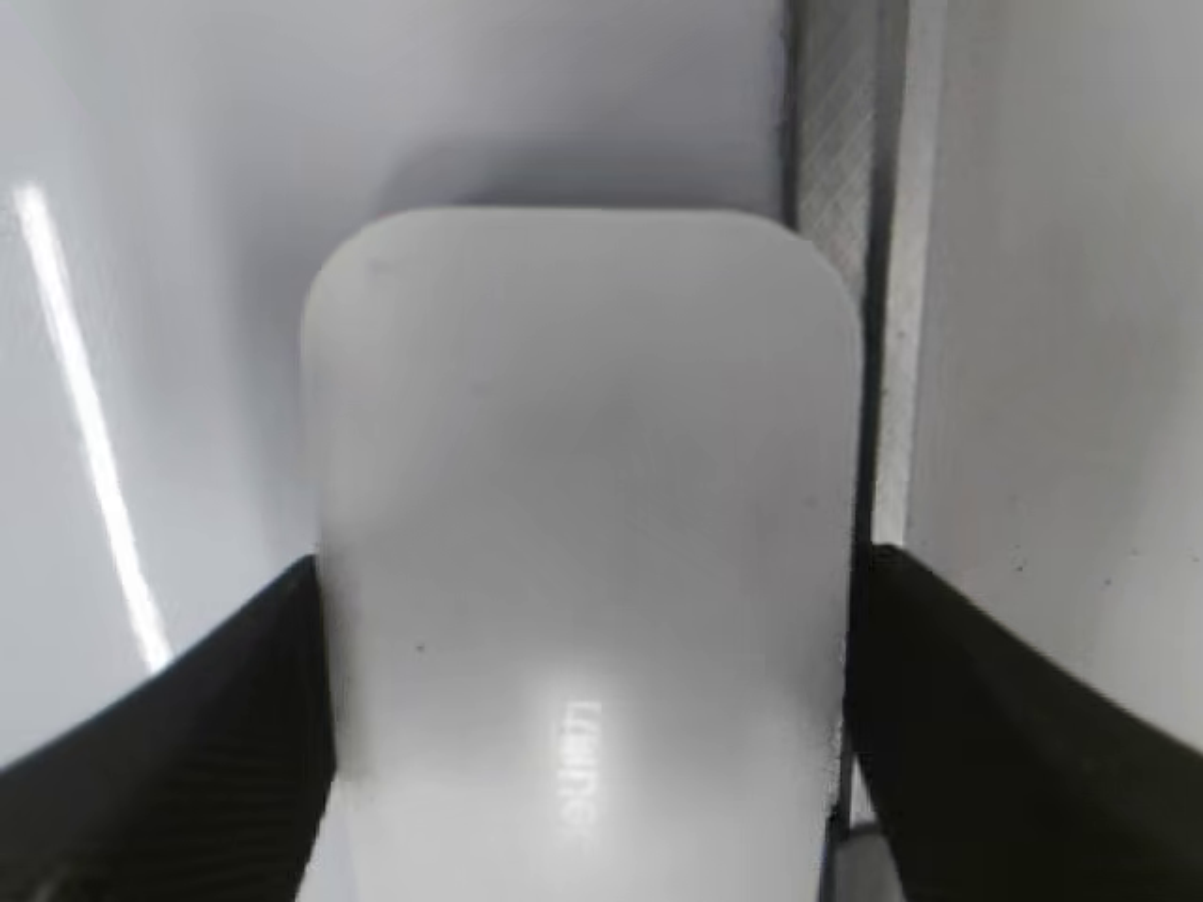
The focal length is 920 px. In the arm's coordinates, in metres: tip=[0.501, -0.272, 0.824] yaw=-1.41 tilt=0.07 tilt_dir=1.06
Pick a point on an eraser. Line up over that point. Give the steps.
Eraser: at (583, 470)
Spot straight below the gripper: (596, 610)
Offset right in the picture: about -0.001 m
Offset up in the picture: about 0.025 m
Picture right, in the arm's axes = (cos(yaw), sin(yaw)) = (cos(-1.41), sin(-1.41)) = (0.160, -0.987)
Picture up, in the arm's axes = (-sin(yaw), cos(yaw)) = (0.987, 0.160)
Move = offset right * picture right + offset up * picture up = -0.001 * (0.160, -0.987) + 0.025 * (0.987, 0.160) = (0.025, 0.005) m
New position = tip + move = (0.501, -0.272) + (0.025, 0.005) = (0.526, -0.267) m
Length of the move = sqrt(0.025^2 + 0.005^2) = 0.025 m
Lined up already (within 0.02 m)? 0.025 >= 0.02, so no
